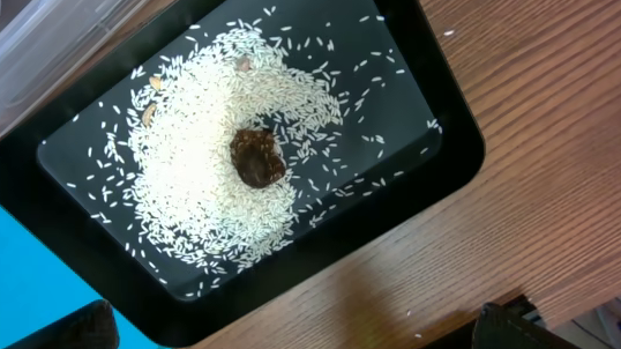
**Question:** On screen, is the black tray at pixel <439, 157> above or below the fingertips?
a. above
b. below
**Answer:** a

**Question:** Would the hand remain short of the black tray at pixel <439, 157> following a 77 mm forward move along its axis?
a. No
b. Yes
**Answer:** b

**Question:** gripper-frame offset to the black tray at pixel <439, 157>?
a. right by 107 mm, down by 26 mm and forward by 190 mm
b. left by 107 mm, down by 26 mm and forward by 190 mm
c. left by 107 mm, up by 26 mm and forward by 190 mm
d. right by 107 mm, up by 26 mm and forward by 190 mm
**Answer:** a

